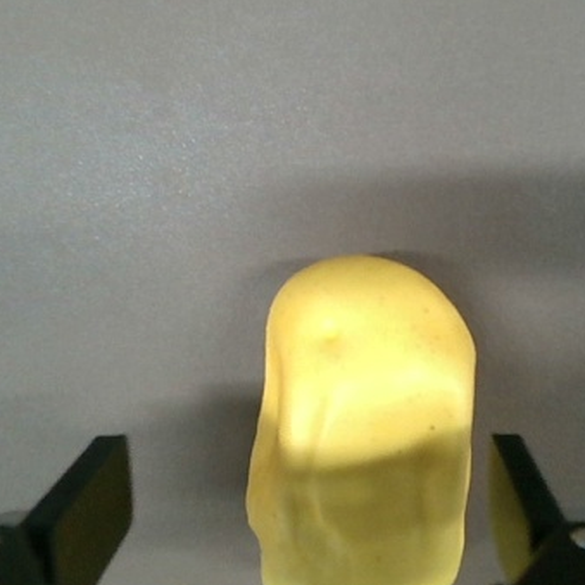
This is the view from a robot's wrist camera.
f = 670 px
Question: what's the side-to-side gap from the fingers to the small pale-yellow oblong potato located at (359, 458)
Answer: Right 0.5 inches

